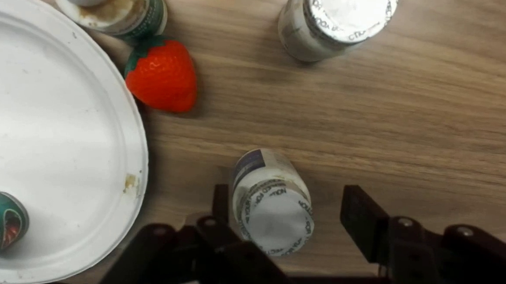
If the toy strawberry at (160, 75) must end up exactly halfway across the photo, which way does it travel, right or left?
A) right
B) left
A
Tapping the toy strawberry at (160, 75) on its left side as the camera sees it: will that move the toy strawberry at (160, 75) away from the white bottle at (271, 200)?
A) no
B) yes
A
